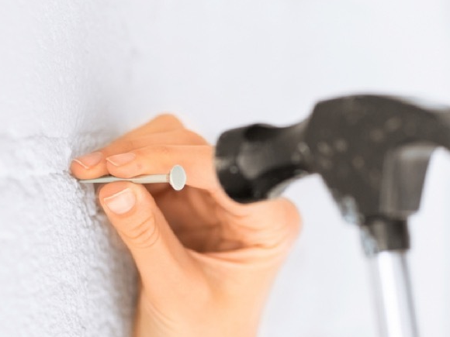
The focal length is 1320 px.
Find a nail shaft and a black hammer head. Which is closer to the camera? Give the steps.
Nail shaft: at (168, 178), depth ≈ 54.3 cm
Black hammer head: at (372, 163), depth ≈ 47.1 cm
Compare the depths: 47.1 < 54.3
Closer: black hammer head
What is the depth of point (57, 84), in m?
0.573
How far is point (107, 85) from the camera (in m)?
0.617
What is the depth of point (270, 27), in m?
0.741
